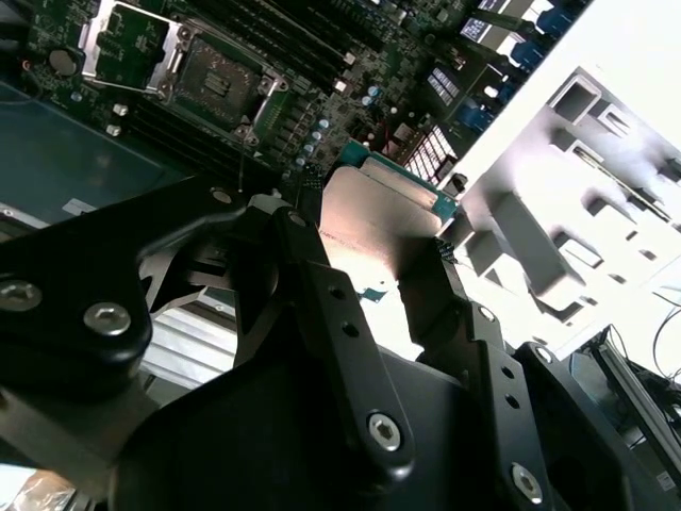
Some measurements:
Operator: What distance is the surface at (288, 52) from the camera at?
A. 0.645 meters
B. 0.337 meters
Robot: B
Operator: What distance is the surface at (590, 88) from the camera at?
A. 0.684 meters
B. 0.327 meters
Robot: B
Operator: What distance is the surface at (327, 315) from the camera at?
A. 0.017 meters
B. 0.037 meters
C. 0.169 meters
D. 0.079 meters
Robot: D
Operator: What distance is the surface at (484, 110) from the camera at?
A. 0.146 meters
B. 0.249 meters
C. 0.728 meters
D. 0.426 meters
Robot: B
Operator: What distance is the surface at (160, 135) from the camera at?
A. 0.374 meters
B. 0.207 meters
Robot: A
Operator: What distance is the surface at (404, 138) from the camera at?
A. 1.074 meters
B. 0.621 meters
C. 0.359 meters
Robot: C
